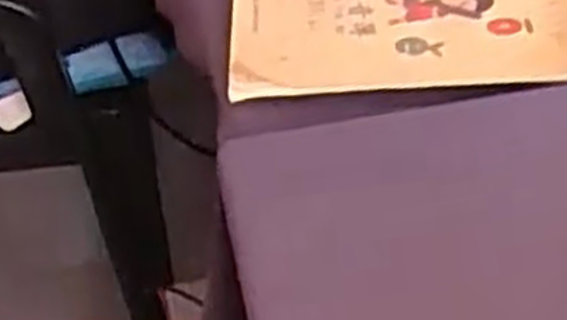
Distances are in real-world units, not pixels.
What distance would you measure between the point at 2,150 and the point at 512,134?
52.9 centimetres

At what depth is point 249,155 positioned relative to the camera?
521 mm

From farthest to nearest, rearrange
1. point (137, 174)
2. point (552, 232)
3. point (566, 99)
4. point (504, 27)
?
1. point (137, 174)
2. point (504, 27)
3. point (566, 99)
4. point (552, 232)

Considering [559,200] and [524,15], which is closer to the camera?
[559,200]

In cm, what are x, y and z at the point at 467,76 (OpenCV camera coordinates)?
(10.4, -4.7, 57.7)

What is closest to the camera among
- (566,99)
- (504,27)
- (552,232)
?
(552,232)

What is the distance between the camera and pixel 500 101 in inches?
21.64

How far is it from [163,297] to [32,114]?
208mm

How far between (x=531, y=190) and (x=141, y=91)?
514 mm

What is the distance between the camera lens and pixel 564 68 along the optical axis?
1.879 ft

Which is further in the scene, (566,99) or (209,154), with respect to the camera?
(209,154)

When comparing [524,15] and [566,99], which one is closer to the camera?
[566,99]

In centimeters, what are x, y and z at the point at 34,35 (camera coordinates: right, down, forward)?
(-19.9, -9.9, 78.7)

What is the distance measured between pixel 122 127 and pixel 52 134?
64 millimetres

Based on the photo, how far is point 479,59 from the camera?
588 mm

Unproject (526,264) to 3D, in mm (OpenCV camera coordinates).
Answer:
(108, 46, 460)

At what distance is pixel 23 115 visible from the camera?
87.7 centimetres

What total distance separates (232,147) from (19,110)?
41.0cm

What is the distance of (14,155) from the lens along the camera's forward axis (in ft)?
2.939

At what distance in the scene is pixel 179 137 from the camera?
37.33 inches

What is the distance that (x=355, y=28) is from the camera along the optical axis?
61.7 cm

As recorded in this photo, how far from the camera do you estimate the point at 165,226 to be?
0.935 meters

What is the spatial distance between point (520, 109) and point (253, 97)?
14.9 cm
